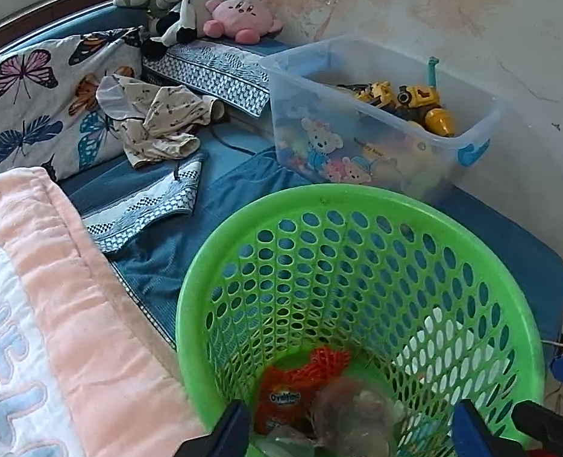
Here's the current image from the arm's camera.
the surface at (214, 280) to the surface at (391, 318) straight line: 0.226 metres
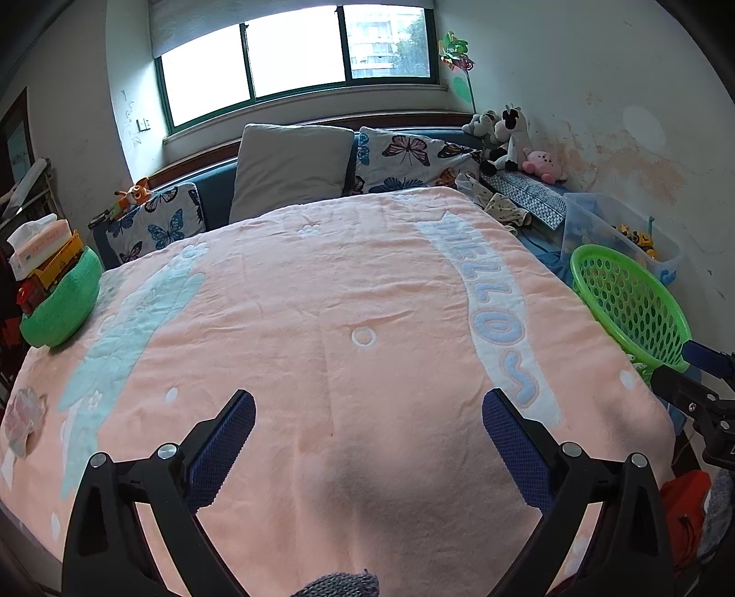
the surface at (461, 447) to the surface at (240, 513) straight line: 0.181 metres
